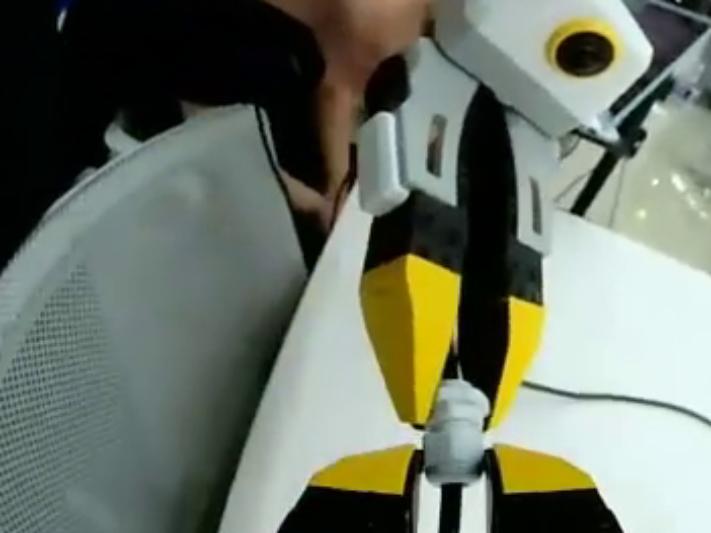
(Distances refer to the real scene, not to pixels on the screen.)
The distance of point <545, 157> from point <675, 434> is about 419 mm.
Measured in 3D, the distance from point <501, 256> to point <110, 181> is 230 mm.
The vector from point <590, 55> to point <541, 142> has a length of 49 mm.
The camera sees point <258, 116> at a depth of 341 mm.
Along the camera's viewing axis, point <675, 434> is 361 mm out.
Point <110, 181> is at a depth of 234 mm.
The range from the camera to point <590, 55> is 120 mm.
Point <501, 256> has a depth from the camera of 145 mm.
